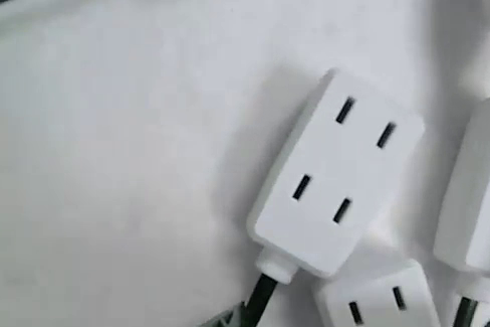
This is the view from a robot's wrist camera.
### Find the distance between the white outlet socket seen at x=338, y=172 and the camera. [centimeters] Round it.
Around 11 cm.

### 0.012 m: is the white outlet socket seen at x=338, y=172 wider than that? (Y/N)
Y

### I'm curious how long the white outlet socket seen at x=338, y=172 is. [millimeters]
52 mm, roughly.

